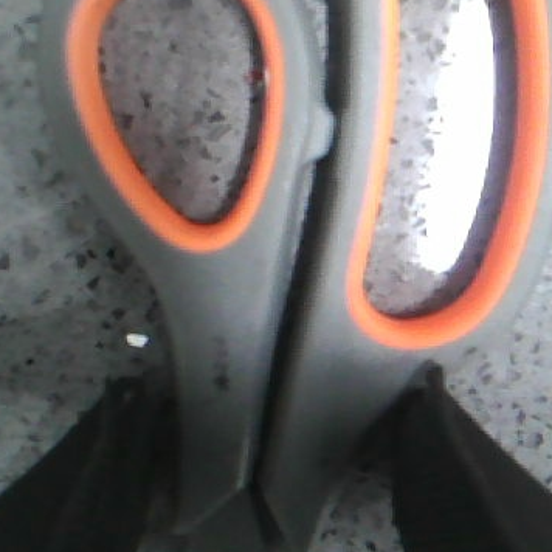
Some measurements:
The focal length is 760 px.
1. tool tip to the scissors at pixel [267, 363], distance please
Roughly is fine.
0.01 m
